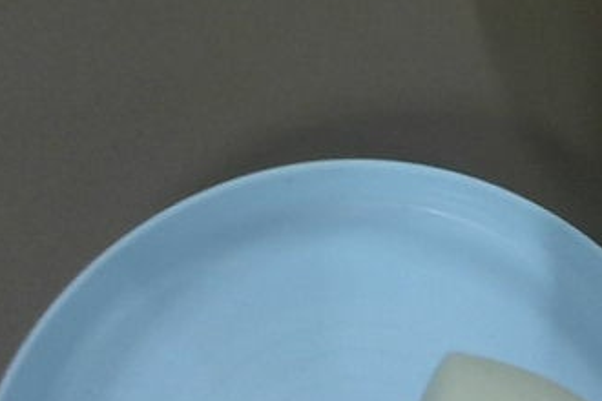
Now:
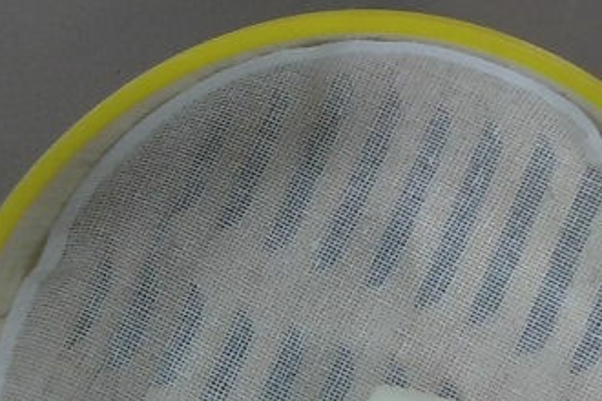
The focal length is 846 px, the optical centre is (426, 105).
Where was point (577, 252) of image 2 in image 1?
out of view
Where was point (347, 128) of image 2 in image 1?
out of view
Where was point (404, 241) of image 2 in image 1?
out of view
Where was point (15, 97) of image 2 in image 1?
out of view
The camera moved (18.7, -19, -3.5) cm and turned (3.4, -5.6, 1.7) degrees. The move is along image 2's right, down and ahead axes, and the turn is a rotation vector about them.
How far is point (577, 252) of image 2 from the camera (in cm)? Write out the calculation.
Same point in image 1: out of view, so can't triangulate
Depth by eye ~ 23.8 cm
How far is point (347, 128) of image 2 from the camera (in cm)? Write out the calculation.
Same point in image 1: out of view, so can't triangulate
Depth by eye ~ 24.6 cm
